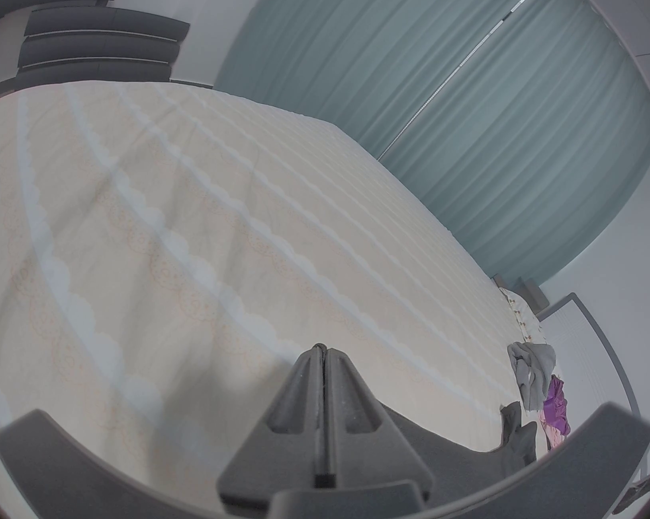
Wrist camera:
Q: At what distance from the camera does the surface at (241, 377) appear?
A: 0.107m.
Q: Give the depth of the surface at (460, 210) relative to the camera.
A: 1.278m.
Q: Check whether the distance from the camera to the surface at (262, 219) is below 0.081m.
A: No.
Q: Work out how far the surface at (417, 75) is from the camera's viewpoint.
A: 0.952m.
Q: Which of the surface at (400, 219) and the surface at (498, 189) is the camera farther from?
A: The surface at (498, 189).
